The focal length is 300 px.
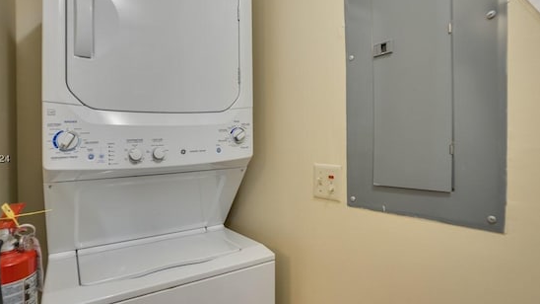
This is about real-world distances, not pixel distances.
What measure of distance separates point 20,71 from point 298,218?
59.0 inches

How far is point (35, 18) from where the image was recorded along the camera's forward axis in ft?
4.69

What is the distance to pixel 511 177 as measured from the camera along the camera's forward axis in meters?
0.78

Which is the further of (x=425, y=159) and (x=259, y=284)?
(x=259, y=284)

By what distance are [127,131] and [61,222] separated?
437 mm

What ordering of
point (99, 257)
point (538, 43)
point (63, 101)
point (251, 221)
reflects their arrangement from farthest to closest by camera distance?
point (251, 221)
point (99, 257)
point (63, 101)
point (538, 43)

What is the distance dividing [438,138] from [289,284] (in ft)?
3.03

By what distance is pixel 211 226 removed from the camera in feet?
4.82

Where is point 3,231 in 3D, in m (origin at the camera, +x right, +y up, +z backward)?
(-0.75, -0.22, -0.80)

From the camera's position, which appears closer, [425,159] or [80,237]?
[425,159]

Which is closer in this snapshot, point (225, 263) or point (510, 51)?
point (510, 51)

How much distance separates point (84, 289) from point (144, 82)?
2.29ft

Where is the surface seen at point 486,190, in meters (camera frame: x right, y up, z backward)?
(0.59, -0.11, -0.82)

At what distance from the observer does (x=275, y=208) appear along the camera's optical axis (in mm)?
1438

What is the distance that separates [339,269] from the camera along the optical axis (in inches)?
46.5

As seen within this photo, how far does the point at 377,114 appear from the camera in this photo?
104 centimetres

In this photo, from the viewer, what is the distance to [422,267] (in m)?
0.95

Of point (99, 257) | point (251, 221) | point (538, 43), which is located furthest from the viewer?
point (251, 221)

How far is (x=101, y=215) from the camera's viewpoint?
115cm

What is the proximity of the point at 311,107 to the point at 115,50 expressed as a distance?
0.76 meters

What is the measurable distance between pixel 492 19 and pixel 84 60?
47.1 inches

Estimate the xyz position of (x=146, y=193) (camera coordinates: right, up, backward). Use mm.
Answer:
(-515, -175, -1214)

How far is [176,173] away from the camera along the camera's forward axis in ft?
4.07
